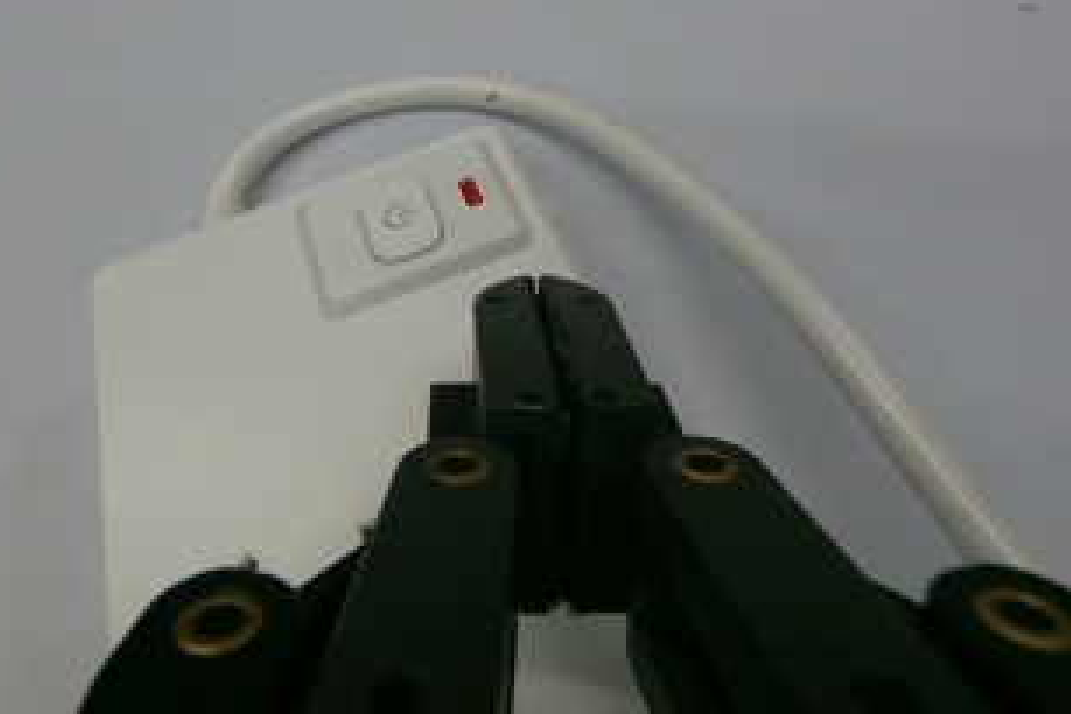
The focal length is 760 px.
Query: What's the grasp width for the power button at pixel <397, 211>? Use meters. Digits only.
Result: 0.012
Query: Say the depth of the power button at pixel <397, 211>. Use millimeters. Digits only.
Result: 137
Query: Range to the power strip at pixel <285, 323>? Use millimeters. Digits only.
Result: 131
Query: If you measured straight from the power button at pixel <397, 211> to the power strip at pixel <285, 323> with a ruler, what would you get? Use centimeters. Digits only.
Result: 2.8
